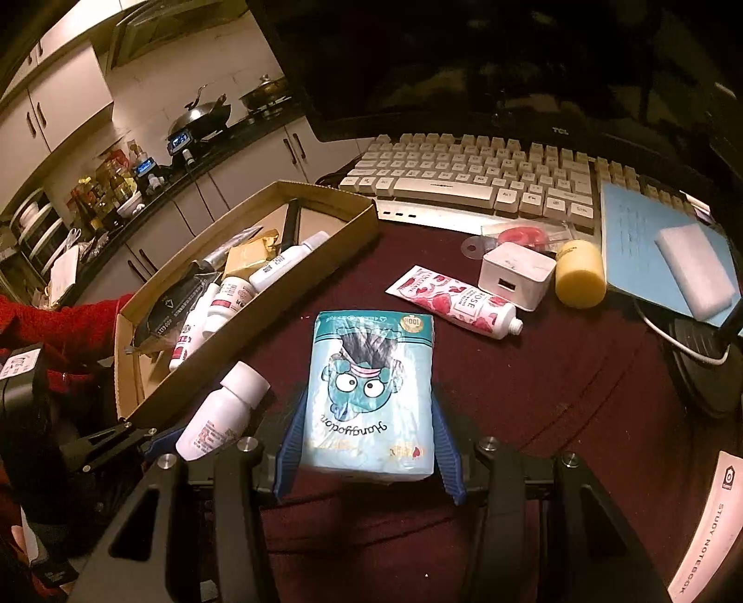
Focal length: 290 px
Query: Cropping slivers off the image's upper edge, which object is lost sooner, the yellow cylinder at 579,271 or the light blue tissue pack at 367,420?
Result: The yellow cylinder
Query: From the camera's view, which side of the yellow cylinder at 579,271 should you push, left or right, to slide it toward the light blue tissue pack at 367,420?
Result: Right
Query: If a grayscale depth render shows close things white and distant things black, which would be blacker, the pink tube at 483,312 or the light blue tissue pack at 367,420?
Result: The pink tube
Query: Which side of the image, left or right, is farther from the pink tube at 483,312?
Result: Left
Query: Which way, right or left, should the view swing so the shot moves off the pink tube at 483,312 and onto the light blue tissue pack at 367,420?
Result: Left
